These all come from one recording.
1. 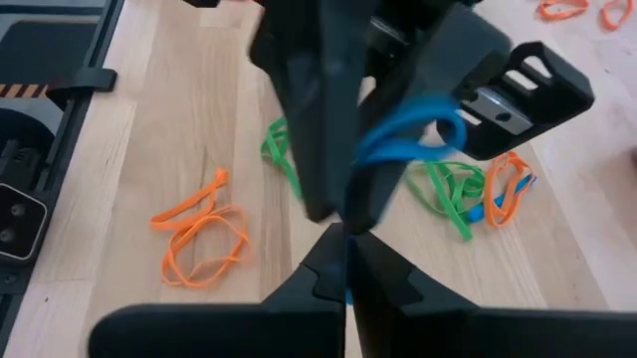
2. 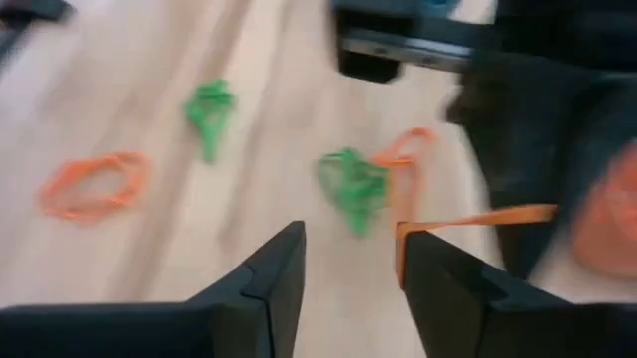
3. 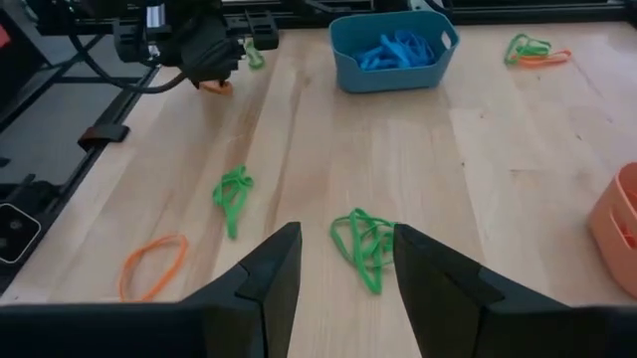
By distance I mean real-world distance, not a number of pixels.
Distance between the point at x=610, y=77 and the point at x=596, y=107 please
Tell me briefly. Roughly 7.1 cm.
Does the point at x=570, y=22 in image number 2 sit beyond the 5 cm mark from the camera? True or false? True
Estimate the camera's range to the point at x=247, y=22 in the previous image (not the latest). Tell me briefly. Somewhere near 35.2 cm.
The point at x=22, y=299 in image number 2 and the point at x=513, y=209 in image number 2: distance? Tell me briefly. roughly 27.6 cm
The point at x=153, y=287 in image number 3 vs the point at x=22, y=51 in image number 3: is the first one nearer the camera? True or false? True
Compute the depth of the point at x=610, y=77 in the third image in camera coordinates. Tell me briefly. Estimated at 41.1 cm.
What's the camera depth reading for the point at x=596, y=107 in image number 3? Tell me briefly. Depth: 37.9 cm.
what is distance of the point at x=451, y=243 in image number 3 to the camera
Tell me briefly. Around 28.5 cm.
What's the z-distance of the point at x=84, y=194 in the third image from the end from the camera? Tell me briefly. About 25.6 cm.
